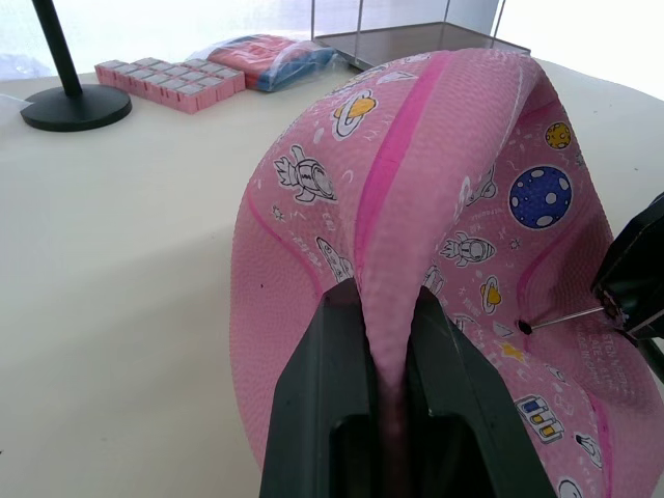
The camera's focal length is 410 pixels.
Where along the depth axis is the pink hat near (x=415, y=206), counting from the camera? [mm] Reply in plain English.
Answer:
The camera is 66 mm from the pink hat near (x=415, y=206).
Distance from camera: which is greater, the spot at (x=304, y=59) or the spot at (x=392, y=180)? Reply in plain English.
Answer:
It would be the spot at (x=304, y=59).
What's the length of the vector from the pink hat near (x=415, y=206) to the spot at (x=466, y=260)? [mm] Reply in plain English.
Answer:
Just about 98 mm.
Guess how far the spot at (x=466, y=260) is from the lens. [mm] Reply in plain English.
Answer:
It's 156 mm away.
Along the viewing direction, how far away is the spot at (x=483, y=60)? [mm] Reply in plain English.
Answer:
Approximately 92 mm.
